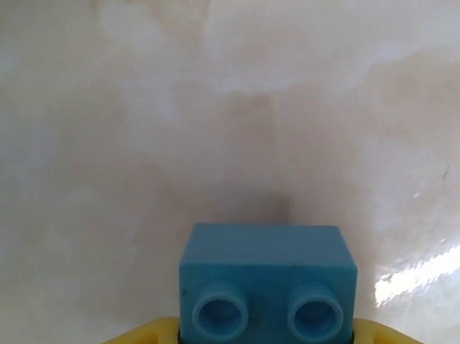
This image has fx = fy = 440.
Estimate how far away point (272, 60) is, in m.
0.10
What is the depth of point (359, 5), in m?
0.10
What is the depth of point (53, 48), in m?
0.10
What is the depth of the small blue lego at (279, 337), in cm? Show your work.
True size ≈ 3.1 cm
Opposite edges: (179, 337), (352, 337)
Apparent size = 352 − 179 = 173 px
Distance from the camera = focal length × true size / apparent size = 440 × 3.1 / 173 = 7.9 cm
